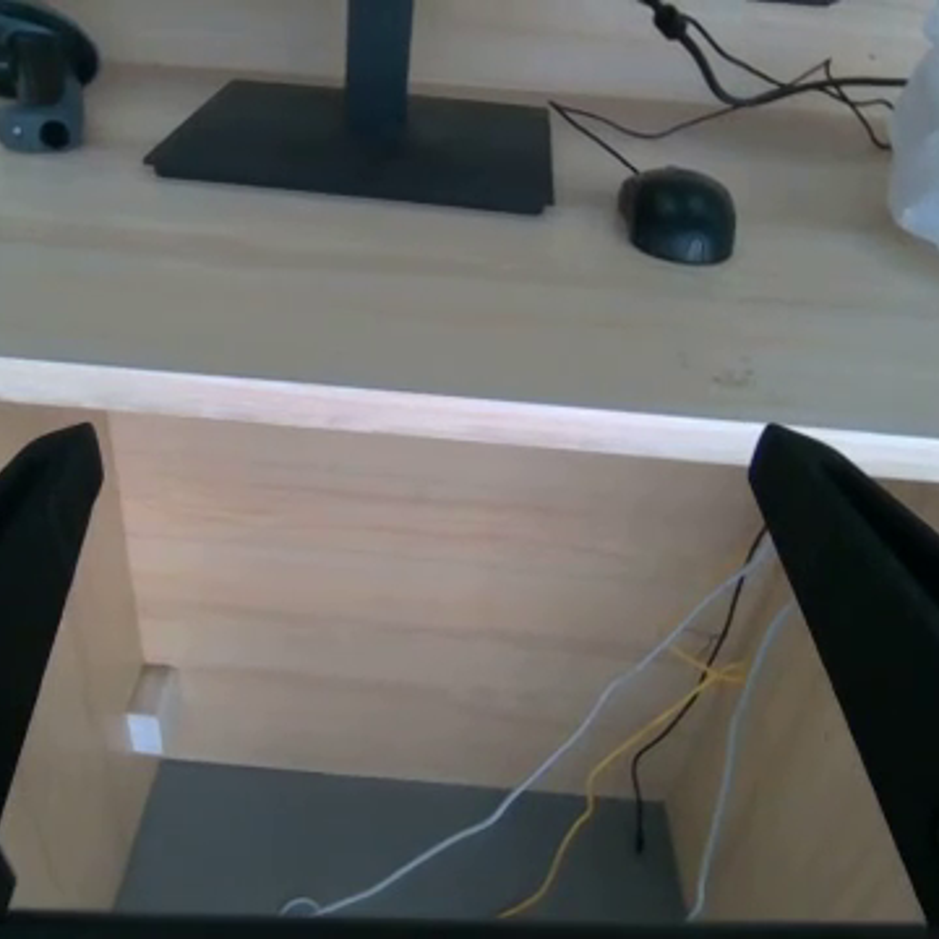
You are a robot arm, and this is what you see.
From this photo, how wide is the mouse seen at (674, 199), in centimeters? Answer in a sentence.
A grasp on the mouse seen at (674, 199) requires a jaw opening of about 5 cm.

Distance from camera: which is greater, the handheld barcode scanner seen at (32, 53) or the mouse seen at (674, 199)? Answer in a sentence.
Comparing the mouse seen at (674, 199) and the handheld barcode scanner seen at (32, 53), the more distant object is the handheld barcode scanner.

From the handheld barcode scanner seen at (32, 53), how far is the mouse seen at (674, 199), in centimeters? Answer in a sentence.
The vector from the handheld barcode scanner seen at (32, 53) to the mouse seen at (674, 199) has a length of 38 cm.

